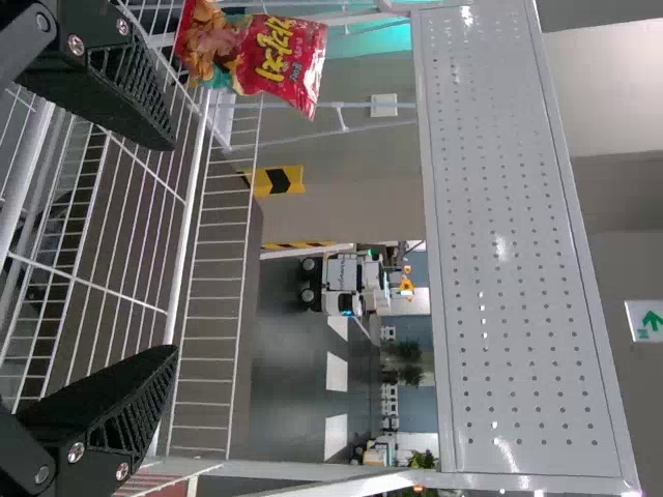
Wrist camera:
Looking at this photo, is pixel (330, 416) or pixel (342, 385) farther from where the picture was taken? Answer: pixel (342, 385)
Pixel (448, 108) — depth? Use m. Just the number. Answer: 0.59
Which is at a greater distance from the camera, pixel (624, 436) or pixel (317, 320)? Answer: pixel (317, 320)
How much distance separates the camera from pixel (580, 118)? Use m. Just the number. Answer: 1.65
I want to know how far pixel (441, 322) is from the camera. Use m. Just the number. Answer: 0.49
